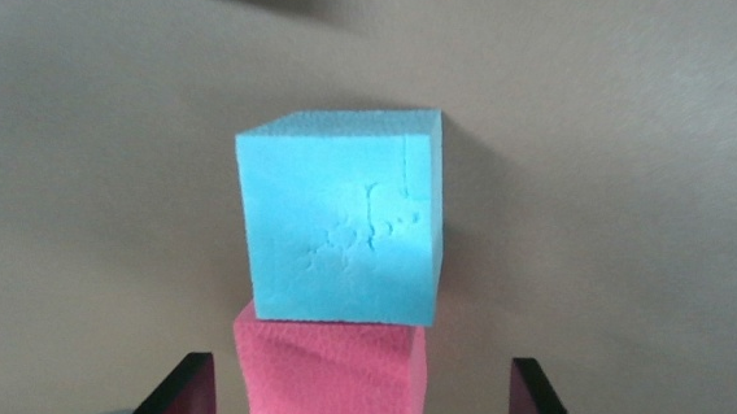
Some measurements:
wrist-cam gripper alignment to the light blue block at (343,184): Left: 0.2 inches; up: 2.6 inches
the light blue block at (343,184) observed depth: 5.8 inches
